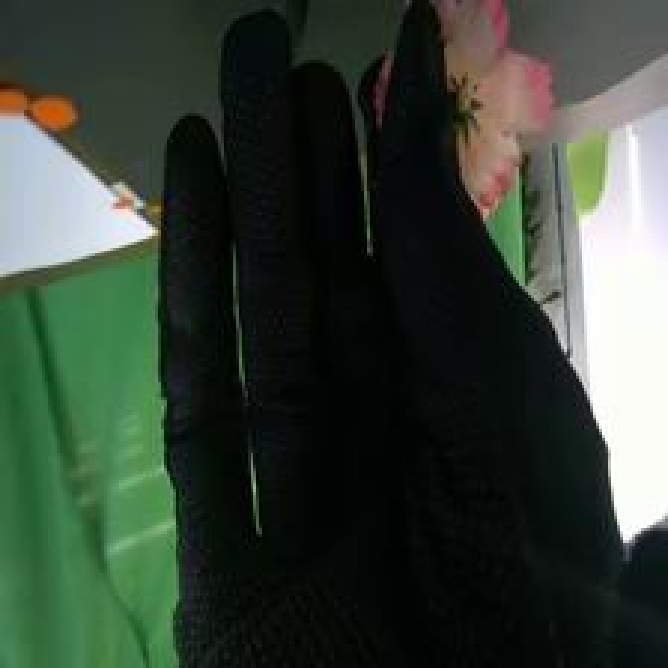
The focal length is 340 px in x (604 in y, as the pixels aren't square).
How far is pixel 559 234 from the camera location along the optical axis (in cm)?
266.8

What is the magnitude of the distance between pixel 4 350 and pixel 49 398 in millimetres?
136

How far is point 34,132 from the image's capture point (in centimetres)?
13.7

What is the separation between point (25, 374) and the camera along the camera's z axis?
3.346 feet

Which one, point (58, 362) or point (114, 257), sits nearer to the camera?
point (114, 257)

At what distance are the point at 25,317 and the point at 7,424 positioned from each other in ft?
0.61

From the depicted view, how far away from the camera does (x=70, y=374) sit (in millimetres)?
1043

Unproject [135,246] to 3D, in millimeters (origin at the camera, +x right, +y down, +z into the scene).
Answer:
(-193, -46, 320)

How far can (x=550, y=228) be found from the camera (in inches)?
106.47

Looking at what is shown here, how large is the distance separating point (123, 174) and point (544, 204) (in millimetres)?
3151

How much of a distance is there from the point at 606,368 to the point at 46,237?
3.34 metres

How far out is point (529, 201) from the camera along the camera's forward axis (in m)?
2.78

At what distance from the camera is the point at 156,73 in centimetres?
13.0

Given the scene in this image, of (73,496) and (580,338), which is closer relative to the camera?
(73,496)

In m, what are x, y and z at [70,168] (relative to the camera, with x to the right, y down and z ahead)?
(-0.135, -0.046, 0.169)

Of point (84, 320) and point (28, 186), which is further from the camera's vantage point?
point (84, 320)

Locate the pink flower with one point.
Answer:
(514,93)

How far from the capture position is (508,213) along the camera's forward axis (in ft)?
4.50
